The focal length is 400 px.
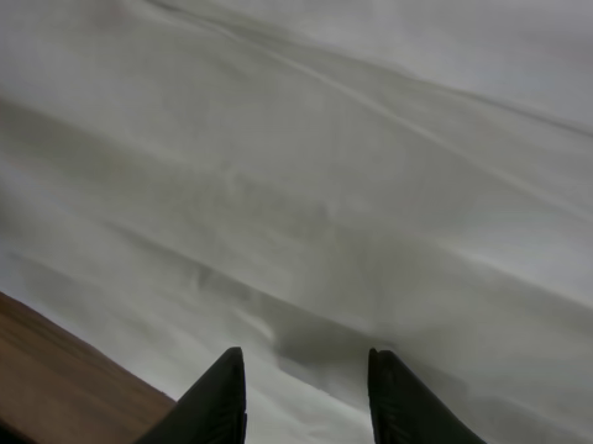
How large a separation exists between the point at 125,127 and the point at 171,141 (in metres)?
0.015

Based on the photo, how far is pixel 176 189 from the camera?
0.111 meters

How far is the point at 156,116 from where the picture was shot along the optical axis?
0.106 m

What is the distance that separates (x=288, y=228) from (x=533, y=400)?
7.5 centimetres

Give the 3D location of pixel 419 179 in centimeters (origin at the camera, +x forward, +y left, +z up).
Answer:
(8.7, -2.7, 0.9)

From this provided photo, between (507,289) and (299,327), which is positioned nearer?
(507,289)

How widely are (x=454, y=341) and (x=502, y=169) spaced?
4.5cm

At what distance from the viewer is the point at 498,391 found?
100 millimetres

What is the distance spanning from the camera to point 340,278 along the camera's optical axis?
10.3 cm

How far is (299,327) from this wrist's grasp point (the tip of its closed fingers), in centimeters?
1.8

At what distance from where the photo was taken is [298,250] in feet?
0.341

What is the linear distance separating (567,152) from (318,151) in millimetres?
51

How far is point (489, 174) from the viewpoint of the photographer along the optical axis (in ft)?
0.264

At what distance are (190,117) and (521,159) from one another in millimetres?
77

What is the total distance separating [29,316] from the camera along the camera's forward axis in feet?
0.618

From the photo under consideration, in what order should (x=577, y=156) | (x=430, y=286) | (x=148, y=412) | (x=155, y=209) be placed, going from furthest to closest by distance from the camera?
(x=148, y=412) > (x=155, y=209) > (x=430, y=286) > (x=577, y=156)

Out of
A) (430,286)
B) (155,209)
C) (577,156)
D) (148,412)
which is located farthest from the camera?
(148,412)

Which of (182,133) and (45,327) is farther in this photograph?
(45,327)

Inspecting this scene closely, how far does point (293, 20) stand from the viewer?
83 mm

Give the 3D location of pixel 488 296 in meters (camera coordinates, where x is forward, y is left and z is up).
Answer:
(0.091, -0.045, -0.017)

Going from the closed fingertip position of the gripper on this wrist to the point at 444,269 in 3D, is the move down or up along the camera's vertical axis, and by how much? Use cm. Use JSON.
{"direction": "up", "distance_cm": 2.3}

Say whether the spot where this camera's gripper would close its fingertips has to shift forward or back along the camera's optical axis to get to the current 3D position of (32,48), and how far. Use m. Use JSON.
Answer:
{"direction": "forward", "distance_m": 0.018}

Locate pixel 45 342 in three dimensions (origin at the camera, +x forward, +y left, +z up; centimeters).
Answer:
(19.4, 11.9, -5.7)

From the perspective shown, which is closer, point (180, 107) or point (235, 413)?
point (235, 413)

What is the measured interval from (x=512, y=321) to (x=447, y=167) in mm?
40

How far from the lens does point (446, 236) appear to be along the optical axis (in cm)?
8.9

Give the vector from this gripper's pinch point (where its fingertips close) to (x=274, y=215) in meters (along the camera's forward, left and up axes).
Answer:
(0.008, 0.010, 0.036)
